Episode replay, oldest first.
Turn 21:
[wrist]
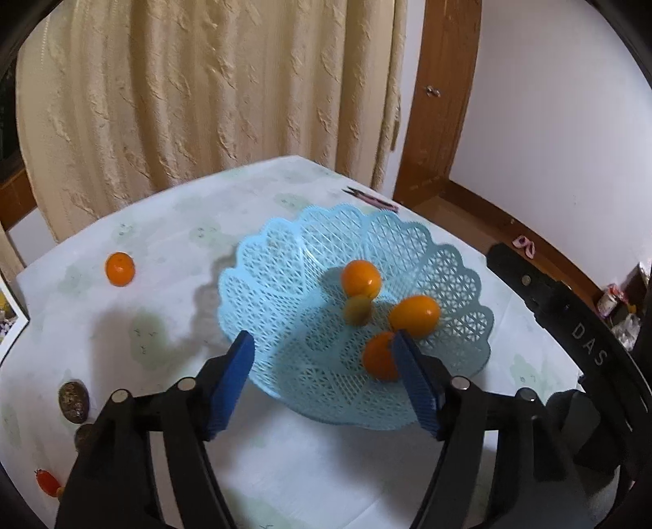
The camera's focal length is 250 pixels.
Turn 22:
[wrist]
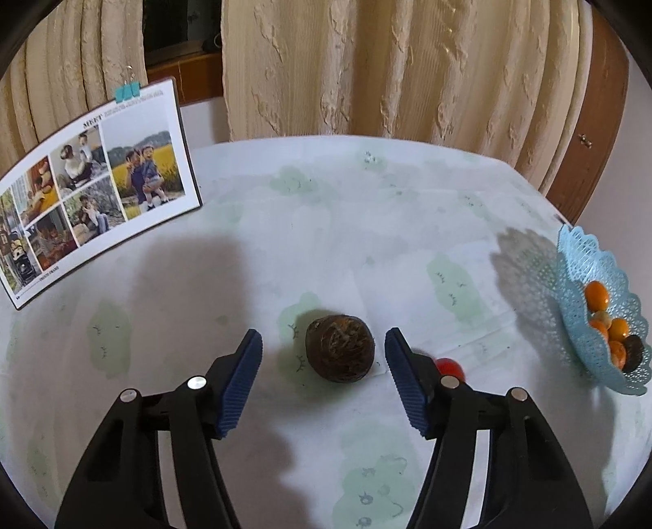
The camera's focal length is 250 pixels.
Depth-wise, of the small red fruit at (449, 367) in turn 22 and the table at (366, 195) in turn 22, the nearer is the small red fruit.
